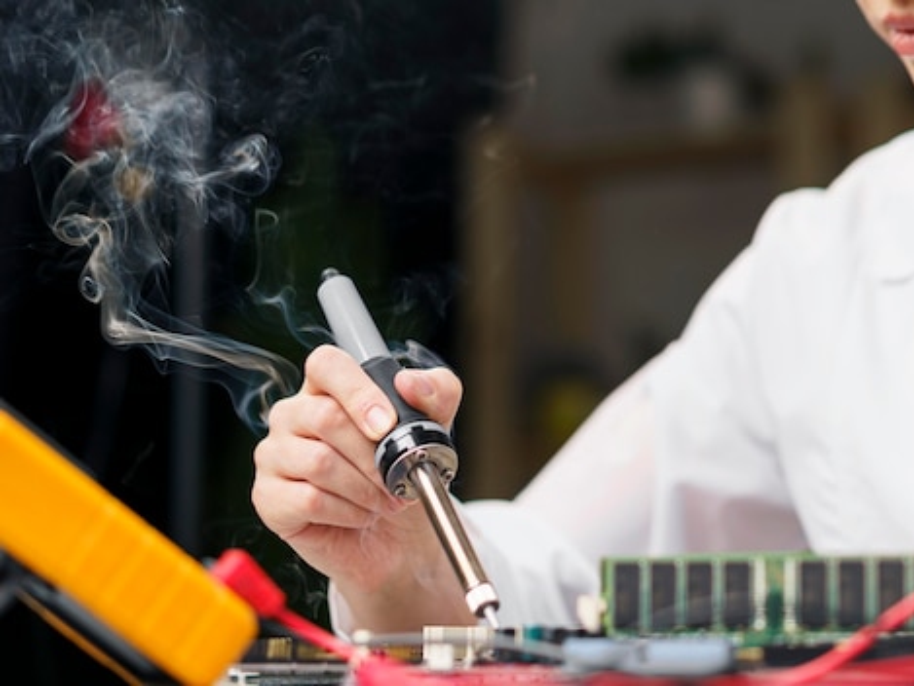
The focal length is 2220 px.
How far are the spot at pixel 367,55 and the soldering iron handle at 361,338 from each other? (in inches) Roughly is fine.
approximately 15 in

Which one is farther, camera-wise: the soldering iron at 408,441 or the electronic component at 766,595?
the soldering iron

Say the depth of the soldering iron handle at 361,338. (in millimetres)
approximately 966 mm

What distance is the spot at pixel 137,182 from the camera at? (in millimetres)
approximately 1119 mm

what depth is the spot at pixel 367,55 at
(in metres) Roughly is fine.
approximately 1.31 m

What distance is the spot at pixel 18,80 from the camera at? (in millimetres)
approximately 1187 mm

